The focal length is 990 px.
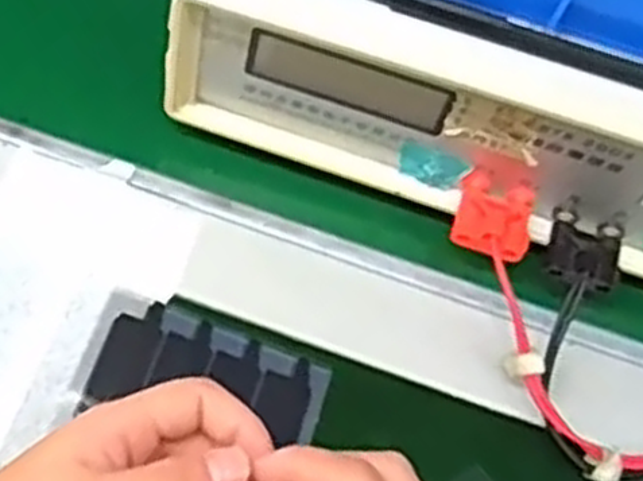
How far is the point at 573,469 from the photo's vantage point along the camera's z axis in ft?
1.345

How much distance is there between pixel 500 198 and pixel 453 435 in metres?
0.097

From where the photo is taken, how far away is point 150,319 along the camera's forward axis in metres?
0.403

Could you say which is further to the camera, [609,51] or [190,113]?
[190,113]

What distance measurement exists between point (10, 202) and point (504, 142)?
20.6 cm

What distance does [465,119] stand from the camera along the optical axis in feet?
1.279

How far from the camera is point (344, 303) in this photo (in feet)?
1.398

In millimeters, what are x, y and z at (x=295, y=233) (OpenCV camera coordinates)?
(-12, -3, 437)

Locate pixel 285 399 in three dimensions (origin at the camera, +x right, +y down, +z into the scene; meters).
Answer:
(-0.015, 0.062, 0.400)

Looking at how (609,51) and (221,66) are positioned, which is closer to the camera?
(609,51)

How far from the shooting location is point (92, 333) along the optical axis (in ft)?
1.300

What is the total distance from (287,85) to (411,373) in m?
0.126

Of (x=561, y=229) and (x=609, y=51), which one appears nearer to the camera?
(x=609, y=51)

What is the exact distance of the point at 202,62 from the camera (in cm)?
40.4

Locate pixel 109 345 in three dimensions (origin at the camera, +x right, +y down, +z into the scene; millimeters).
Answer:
(-85, 42, 396)

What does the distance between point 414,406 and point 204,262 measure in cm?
10.2

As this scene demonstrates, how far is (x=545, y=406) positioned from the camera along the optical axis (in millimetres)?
408

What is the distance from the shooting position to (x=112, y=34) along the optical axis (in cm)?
52.4

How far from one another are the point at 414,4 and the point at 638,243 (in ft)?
0.467

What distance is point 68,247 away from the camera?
41.0 centimetres

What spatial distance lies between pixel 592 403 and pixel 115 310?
0.191 m
